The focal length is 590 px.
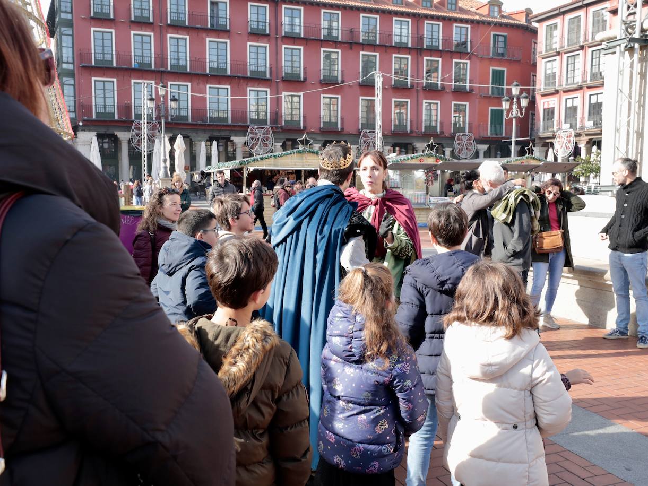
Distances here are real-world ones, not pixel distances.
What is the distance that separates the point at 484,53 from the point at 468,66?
5.86 feet

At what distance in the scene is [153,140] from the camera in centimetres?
3597

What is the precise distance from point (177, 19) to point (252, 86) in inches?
255

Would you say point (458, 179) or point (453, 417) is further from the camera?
point (458, 179)

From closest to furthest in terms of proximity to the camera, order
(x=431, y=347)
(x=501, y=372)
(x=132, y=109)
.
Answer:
(x=501, y=372) < (x=431, y=347) < (x=132, y=109)

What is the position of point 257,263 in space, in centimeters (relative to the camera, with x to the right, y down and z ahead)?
(-26, 8, 229)

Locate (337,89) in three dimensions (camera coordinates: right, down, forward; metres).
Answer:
(0.96, -11.11, 42.49)

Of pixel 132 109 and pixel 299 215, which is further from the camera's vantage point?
pixel 132 109

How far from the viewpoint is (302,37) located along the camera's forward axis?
41.3 m

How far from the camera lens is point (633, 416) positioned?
4356 mm

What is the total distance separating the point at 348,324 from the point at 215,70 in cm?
3983

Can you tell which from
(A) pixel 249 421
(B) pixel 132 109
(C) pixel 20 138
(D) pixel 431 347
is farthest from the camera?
(B) pixel 132 109

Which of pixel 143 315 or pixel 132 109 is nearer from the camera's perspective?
pixel 143 315

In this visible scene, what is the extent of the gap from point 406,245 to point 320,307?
1049mm

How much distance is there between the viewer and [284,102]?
4142 centimetres

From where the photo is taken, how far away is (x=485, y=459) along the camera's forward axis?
8.55ft

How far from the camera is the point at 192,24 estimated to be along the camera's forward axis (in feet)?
128

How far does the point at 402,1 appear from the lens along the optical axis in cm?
4499

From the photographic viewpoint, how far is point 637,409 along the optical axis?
177 inches

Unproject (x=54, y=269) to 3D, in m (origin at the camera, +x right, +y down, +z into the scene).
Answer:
(-0.40, 0.04, 0.86)

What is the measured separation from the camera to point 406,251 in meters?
4.16

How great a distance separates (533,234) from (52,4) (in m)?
43.7

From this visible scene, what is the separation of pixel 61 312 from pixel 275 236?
277 cm
